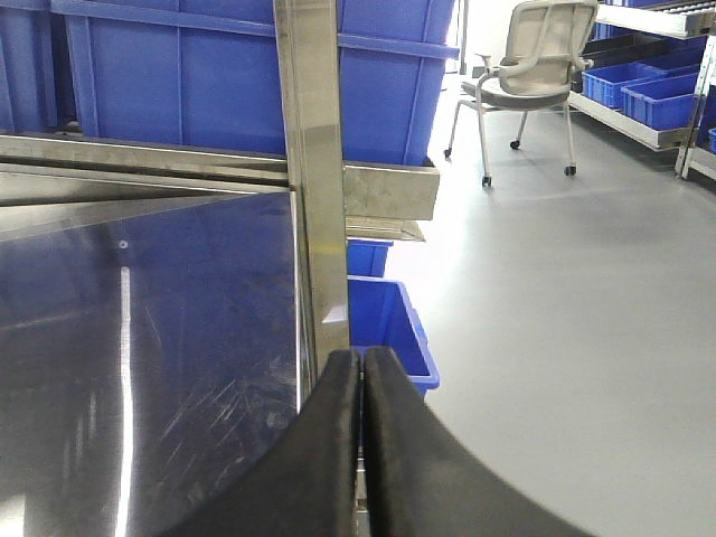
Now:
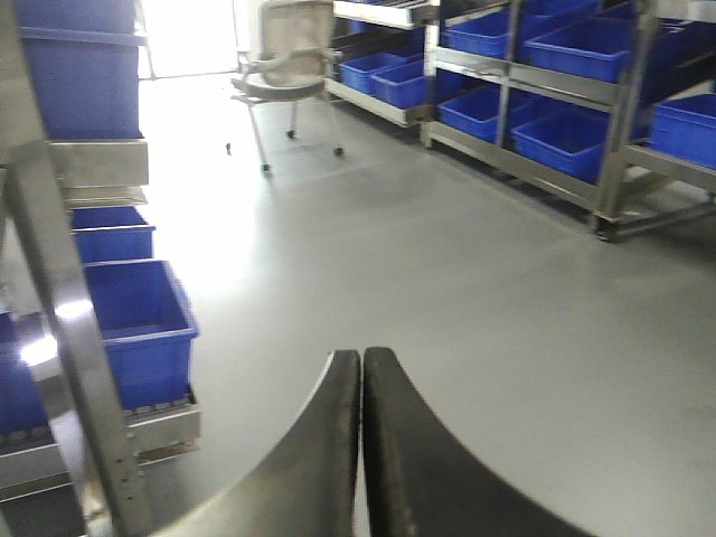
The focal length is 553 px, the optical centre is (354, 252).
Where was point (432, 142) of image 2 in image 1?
[689, 172]
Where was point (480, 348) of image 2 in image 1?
out of view
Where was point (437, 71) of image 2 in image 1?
[711, 88]
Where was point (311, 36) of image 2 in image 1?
[564, 41]
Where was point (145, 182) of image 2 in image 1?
[428, 218]
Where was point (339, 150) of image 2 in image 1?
[572, 169]
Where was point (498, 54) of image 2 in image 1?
out of view
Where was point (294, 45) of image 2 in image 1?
[543, 51]
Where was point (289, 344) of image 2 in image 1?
[507, 392]
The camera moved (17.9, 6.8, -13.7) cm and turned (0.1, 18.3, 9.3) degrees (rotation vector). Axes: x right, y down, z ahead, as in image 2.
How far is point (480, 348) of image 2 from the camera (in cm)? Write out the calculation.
Match in image 1: out of view, so can't triangulate
Depth ≈ 164.0 cm
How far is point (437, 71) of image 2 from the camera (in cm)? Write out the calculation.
Match in image 1: (711, 88)
Lens distortion: small
Without the rotation = (711, 88) rotated by (-0.1, -18.3, -9.3) degrees = (472, 74)
Shift in x = 472 - 437 = 35 px
Pixels from centre = 472 - 354 = 118 px
Depth = (focal length × move right - pixels from centre × move ahead) / shift = (553 × 17.9 - 118 × (-13.7)) / 35 = (9898.7 - (-1616.6)) / 35 = 11515.3 / 35 = 329.0 cm
